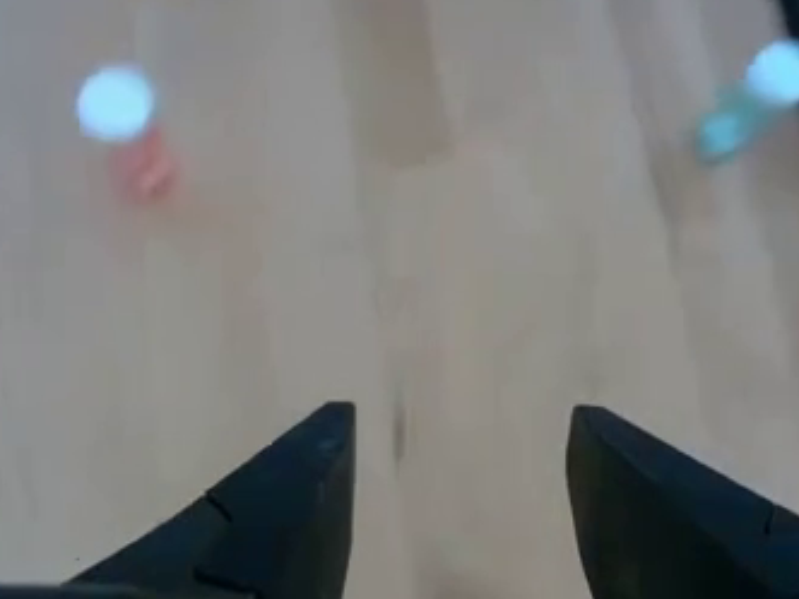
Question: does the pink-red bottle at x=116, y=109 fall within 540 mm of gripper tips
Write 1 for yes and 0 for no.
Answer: 1

